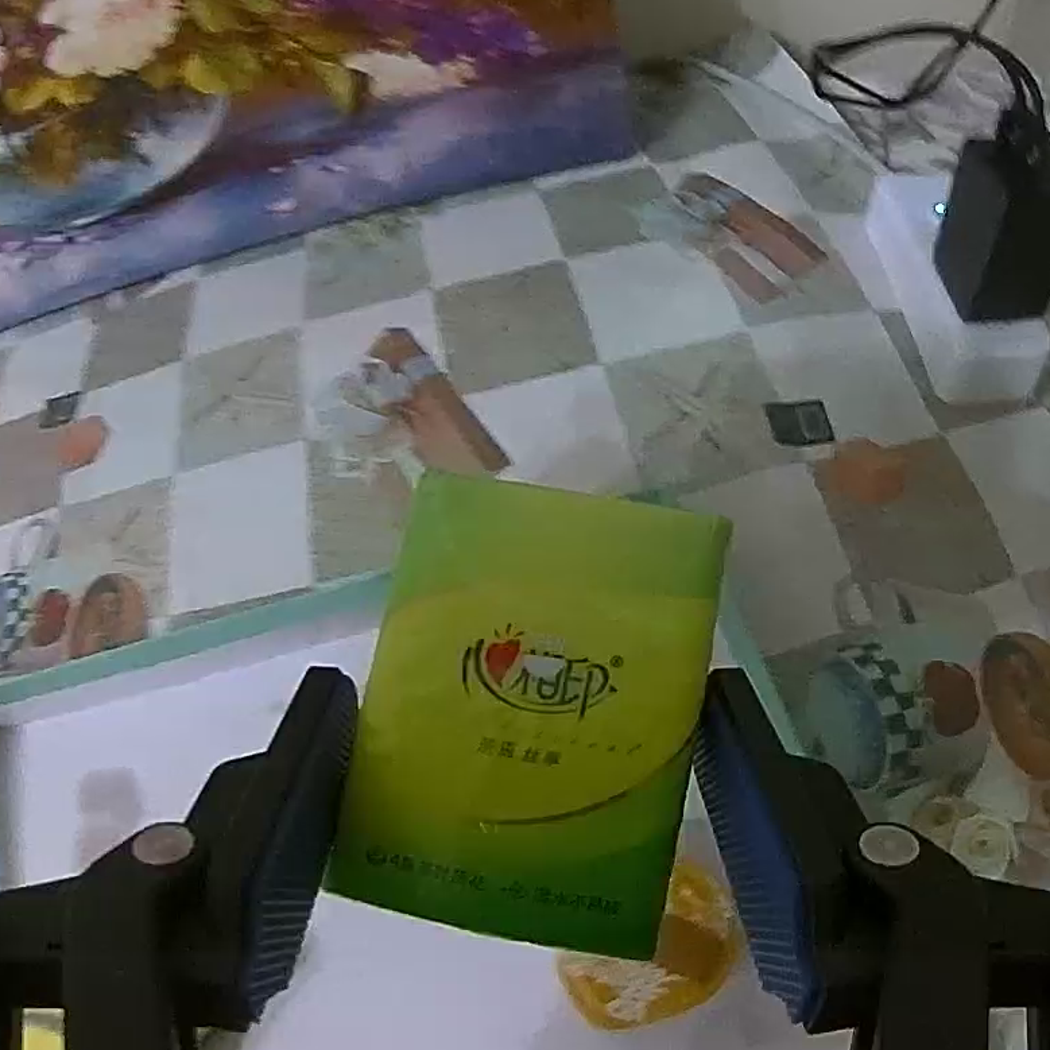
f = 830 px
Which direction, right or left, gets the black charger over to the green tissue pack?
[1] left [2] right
1
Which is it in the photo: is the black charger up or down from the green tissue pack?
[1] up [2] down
1
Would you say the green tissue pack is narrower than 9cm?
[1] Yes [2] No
1
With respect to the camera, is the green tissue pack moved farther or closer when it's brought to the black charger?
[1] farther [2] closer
1
